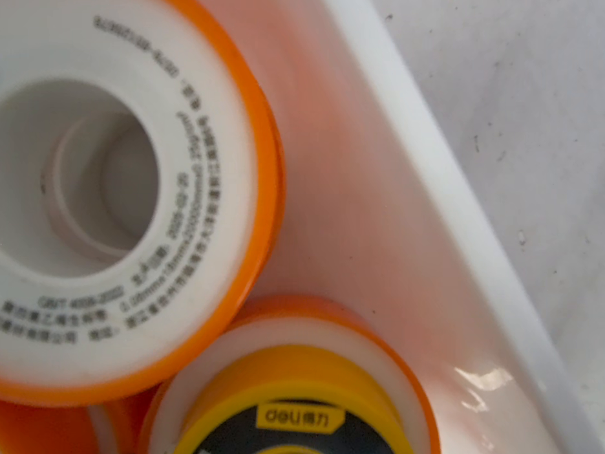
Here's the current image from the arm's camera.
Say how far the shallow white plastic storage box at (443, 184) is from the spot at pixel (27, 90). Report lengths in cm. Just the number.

6.9

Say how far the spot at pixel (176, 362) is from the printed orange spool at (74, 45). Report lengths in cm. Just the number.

5.2

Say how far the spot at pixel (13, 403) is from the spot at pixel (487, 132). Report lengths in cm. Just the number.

13.0

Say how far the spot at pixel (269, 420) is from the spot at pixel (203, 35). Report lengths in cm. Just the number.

6.7

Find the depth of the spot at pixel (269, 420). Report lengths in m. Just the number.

0.085

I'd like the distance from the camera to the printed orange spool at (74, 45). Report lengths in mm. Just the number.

73

